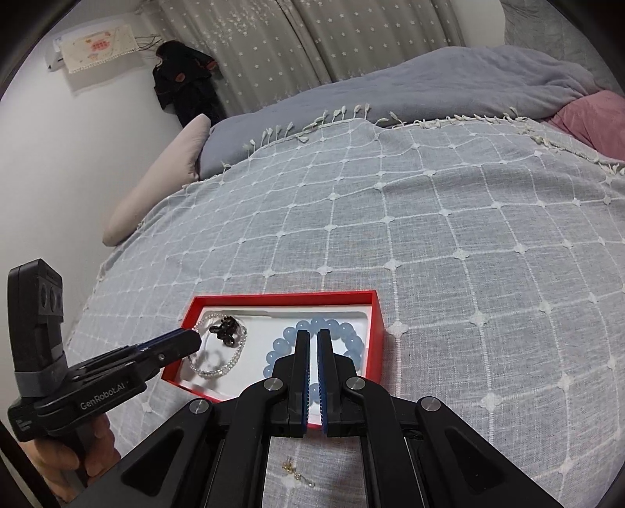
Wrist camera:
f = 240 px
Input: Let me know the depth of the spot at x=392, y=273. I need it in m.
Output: 0.224 m.
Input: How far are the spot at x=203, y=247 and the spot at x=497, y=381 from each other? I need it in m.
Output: 0.451 m.
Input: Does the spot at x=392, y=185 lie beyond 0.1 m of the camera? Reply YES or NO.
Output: YES.
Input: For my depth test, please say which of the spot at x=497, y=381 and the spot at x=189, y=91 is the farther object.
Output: The spot at x=189, y=91.
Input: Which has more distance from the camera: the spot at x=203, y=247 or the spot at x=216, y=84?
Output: The spot at x=216, y=84.
